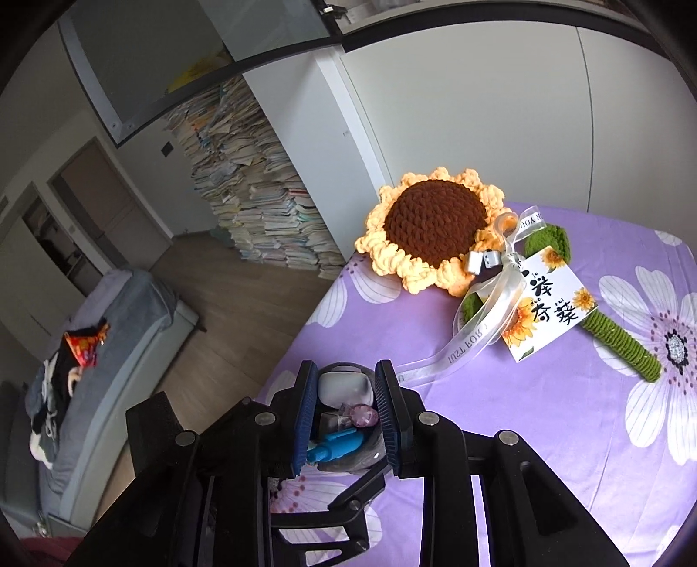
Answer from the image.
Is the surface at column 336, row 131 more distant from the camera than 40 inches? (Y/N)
N
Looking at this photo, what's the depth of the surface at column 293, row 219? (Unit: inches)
From where the picture was taken, the surface at column 293, row 219 is about 42.4 inches away.
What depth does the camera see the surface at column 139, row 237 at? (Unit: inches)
Measured from the camera, the surface at column 139, row 237 is 108.6 inches away.
